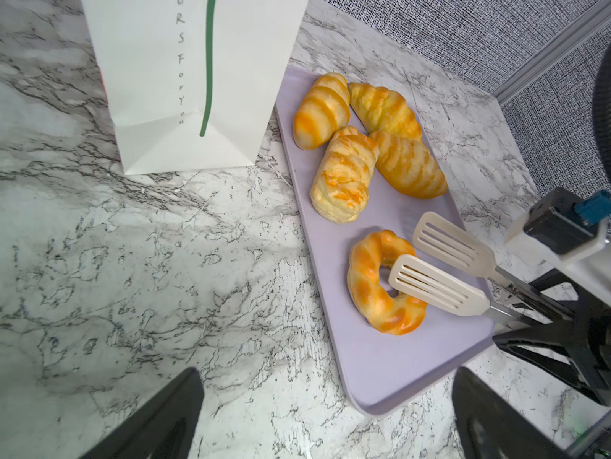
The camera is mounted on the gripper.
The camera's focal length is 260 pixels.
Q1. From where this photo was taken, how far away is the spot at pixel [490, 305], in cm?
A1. Roughly 22.1cm.

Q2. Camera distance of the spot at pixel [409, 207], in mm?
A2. Around 351mm.

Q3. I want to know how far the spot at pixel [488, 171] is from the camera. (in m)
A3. Its depth is about 0.505m.

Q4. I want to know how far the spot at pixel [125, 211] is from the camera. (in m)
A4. Roughly 0.211m.

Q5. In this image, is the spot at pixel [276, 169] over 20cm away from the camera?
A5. yes

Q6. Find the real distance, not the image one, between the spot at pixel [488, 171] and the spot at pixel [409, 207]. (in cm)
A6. approx 29.2cm

